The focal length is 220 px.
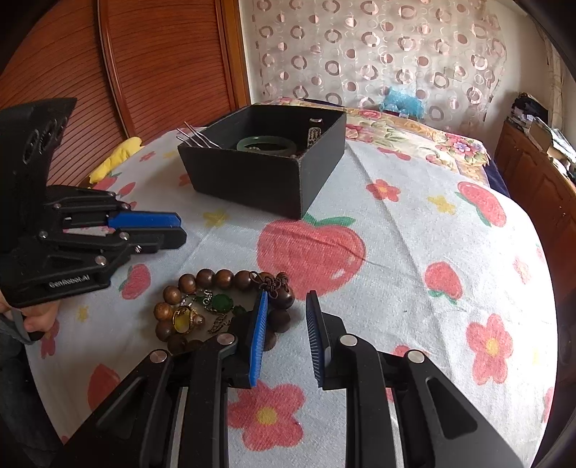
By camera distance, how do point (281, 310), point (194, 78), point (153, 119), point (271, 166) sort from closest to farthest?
point (281, 310) < point (271, 166) < point (153, 119) < point (194, 78)

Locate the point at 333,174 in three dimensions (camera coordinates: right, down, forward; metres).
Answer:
(0.048, -0.071, 0.220)

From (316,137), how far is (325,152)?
0.015m

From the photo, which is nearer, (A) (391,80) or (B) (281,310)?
(B) (281,310)

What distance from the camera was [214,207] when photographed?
20.0 cm

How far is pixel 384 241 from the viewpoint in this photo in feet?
0.523

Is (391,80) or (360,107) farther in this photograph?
(360,107)

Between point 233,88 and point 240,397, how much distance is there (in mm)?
1468

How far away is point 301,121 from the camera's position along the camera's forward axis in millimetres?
229

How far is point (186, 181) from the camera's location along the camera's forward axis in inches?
9.36

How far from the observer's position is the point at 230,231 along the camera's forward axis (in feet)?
0.583

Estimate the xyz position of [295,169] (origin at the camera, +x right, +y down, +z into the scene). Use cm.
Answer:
(0.5, -4.8, 14.2)

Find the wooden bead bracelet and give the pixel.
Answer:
(216, 279)

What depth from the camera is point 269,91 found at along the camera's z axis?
1.864 m

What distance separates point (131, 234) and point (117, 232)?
0.010 meters

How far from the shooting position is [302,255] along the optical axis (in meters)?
0.157

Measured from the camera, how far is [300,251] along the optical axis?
15.9cm

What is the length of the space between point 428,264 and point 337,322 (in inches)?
3.89
